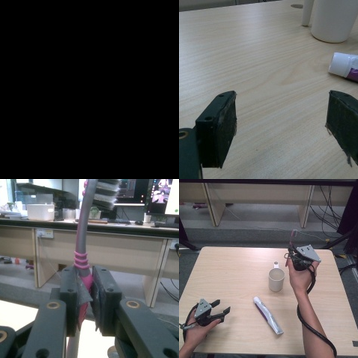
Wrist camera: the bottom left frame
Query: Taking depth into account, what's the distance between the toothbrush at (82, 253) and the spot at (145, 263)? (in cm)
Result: 143.2 cm
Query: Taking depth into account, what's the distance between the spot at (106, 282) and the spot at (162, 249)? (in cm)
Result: 140.4 cm
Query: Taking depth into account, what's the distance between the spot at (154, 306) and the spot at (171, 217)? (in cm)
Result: 83.2 cm
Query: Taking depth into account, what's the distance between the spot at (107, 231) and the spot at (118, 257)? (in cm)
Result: 52.7 cm
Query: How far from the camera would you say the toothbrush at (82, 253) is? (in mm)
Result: 97 mm
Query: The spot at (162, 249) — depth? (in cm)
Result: 136.3 cm
